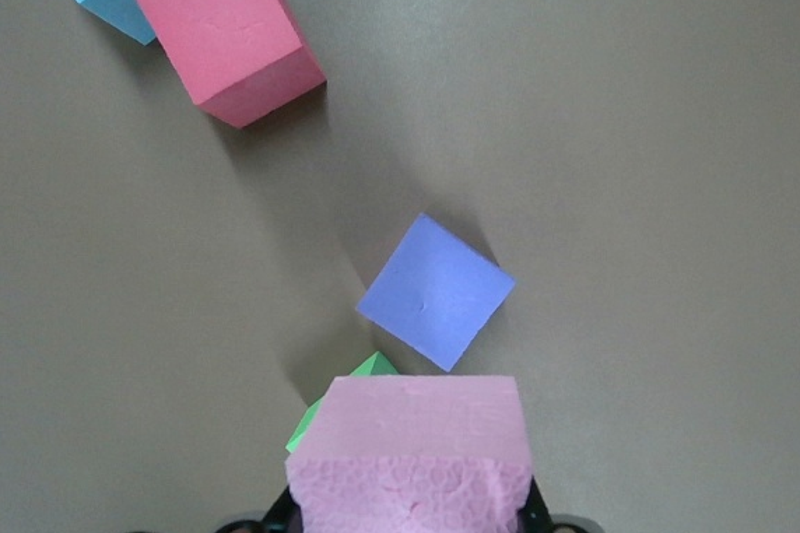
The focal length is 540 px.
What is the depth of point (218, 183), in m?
0.32
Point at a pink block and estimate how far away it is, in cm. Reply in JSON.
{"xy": [224, 23], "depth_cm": 25.3}
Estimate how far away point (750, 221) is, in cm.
34.0
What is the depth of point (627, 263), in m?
0.34
